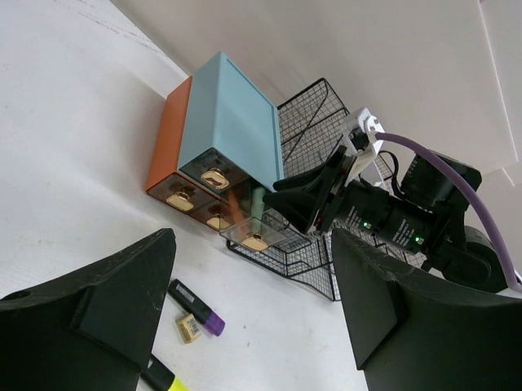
Question: If only the right half of the picture were kept, would the gold knob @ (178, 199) be cropped out? Return JSON.
Answer: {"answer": "yes"}

Question: As seen from the camera, a string stretched from the gold knob to the gripper would run in which direction, right or left? Return JSON.
Answer: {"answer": "right"}

